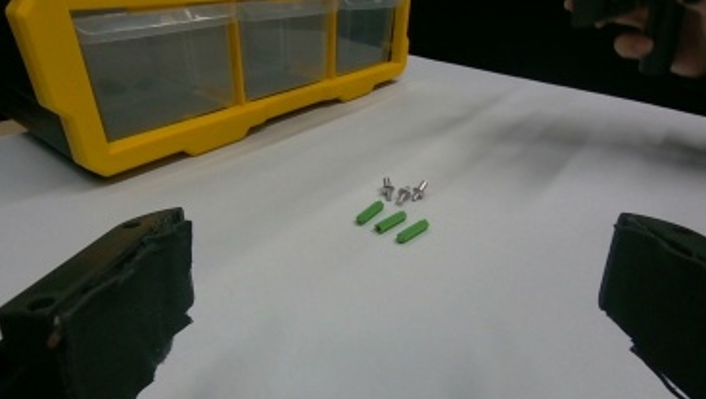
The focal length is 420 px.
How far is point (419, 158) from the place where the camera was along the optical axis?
0.351 m

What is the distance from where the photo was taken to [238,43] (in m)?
0.338

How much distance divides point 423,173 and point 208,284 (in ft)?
0.609

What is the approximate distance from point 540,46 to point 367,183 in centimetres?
42.1

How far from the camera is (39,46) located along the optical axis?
230 millimetres

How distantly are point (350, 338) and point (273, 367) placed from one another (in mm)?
36

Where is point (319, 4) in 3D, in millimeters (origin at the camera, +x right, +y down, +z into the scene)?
(-31, -180, 389)

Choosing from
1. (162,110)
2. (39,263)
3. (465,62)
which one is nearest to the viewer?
(39,263)

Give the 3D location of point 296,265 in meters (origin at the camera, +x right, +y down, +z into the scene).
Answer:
(-0.031, 0.036, 0.227)

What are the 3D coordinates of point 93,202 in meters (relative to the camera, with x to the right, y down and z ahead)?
(-0.169, 0.002, 0.270)

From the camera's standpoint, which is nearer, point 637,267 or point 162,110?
point 637,267

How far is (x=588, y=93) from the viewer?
54.1 centimetres

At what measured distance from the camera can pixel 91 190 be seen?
0.925ft

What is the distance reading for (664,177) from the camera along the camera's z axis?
342 mm

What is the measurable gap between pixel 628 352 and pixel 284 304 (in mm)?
161

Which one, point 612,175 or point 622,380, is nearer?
point 622,380

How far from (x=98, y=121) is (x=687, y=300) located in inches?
11.95

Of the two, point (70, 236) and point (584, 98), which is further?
point (584, 98)

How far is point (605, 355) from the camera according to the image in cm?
18.4

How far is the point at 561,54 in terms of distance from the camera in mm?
571

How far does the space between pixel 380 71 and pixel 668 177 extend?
30.9 centimetres

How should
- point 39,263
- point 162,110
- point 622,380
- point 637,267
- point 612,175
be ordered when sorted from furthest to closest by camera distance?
point 612,175, point 162,110, point 39,263, point 622,380, point 637,267

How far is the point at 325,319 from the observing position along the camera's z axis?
0.195 metres
